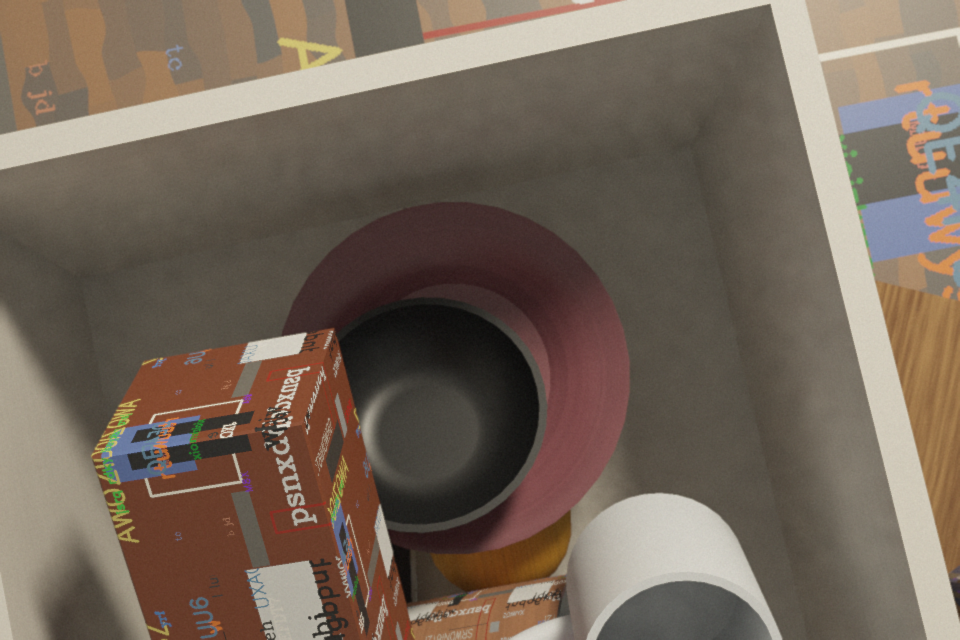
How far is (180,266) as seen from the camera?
0.777 metres

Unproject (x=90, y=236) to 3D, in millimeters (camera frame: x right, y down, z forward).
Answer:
(-154, -33, 693)

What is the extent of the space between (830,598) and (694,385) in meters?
0.124

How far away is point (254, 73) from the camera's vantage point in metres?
0.791

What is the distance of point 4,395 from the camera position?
0.599m

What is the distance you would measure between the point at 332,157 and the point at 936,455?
308 mm

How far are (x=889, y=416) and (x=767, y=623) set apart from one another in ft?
0.260

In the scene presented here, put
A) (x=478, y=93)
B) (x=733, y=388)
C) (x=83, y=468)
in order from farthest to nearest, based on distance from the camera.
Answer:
(x=733, y=388) → (x=83, y=468) → (x=478, y=93)

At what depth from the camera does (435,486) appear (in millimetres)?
683

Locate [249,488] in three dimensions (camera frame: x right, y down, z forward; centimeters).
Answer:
(-7.0, 5.1, 52.8)

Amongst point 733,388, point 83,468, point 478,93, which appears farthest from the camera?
point 733,388

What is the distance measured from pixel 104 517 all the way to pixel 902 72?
402mm

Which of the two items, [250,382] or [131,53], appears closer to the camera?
[250,382]

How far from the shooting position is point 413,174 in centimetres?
71.2

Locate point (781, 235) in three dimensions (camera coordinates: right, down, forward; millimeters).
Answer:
(108, -30, 630)

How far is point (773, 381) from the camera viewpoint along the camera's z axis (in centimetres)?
70.7

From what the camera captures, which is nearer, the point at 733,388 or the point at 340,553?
the point at 340,553

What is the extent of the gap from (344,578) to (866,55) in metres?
0.389

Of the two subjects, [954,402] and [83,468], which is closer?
[83,468]

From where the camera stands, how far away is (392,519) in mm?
659

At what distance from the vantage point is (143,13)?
0.794 m

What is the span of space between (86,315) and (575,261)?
225 mm

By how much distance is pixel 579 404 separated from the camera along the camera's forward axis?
0.696 m
